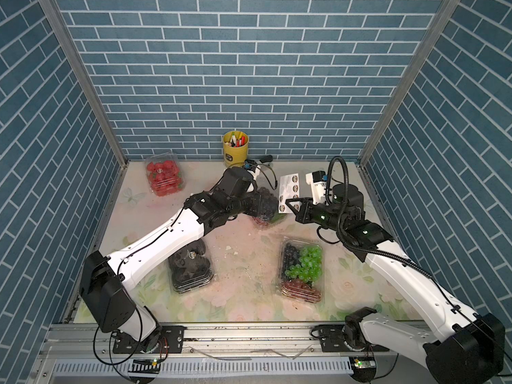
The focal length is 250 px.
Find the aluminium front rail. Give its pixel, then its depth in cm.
(290, 337), 76.8 cm
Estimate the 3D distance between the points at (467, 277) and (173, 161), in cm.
109.2
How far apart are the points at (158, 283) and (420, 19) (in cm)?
122.0
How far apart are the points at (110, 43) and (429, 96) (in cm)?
110.1
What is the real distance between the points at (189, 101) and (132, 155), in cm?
44.0
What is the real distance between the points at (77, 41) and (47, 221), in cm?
60.0
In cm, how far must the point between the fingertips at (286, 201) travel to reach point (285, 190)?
3.6
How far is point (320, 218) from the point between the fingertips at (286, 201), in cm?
13.5
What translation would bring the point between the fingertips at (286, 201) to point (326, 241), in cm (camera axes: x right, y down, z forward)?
7.8, 9.5, -12.1
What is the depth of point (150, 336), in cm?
64.1
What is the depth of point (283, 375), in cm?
70.1
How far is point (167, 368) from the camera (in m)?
0.71
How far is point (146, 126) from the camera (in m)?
1.12
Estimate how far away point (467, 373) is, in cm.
38.9
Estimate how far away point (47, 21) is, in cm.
76.7
